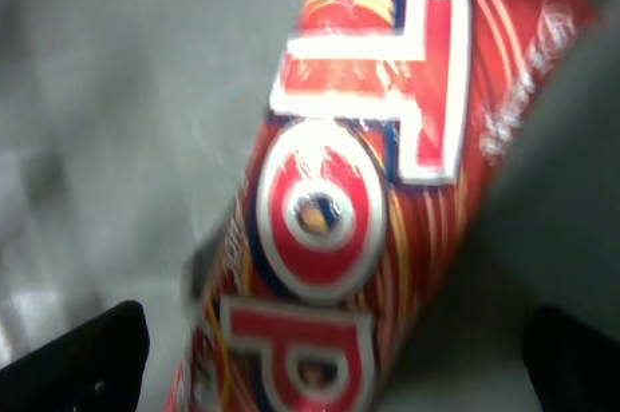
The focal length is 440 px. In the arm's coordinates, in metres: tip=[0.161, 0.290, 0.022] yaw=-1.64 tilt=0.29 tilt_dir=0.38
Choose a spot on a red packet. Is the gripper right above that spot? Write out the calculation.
Red packet: pixel (358, 199)
Spot straight below the gripper: (330, 326)
Error right in the image ≈ 0.007 m
Error up in the image ≈ 0.033 m
Image right, in the arm's axes = (cos(yaw), sin(yaw)) = (cos(-1.64), sin(-1.64)) = (-0.069, -0.998)
Image up, in the arm's axes = (-sin(yaw), cos(yaw)) = (0.998, -0.069)
Move = error right × image right + error up × image up = 0.007 × (-0.069, -0.998) + 0.033 × (0.998, -0.069) = (0.032, -0.009) m
Target = tip + move = (0.161, 0.290) + (0.032, -0.009) = (0.193, 0.281) m
Length of the move = √(0.032² + (-0.009)²) = 0.033 m
Lined up (within 0.02 m)? 0.033 ≥ 0.02, so no
